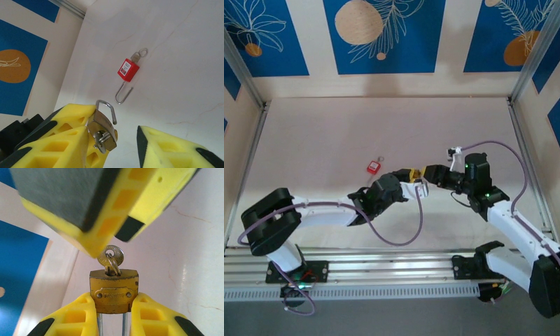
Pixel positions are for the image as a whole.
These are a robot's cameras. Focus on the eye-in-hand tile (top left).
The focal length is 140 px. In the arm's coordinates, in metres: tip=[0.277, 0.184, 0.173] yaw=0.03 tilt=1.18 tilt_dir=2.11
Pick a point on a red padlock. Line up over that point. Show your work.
Red padlock: at (128, 70)
Spot straight below the gripper: (202, 144)
Offset right in the picture ~ -0.109 m
Offset up in the picture ~ 0.162 m
Picture right, in the arm's axes = (cos(yaw), sin(yaw)) = (cos(0.03), sin(0.03)) = (1.000, 0.030)
Picture up, in the arm's axes = (-sin(yaw), cos(yaw)) = (-0.030, 1.000)
Move = offset right * picture right + offset up * picture up = -0.109 * (1.000, 0.030) + 0.162 * (-0.030, 1.000) = (-0.114, 0.159) m
New position = tip + move = (0.277, 0.184) + (-0.114, 0.159) = (0.163, 0.343) m
Distance to move = sqrt((-0.114)**2 + 0.159**2) = 0.196 m
Lined up to begin with (within 0.02 m)? 0.196 >= 0.02, so no
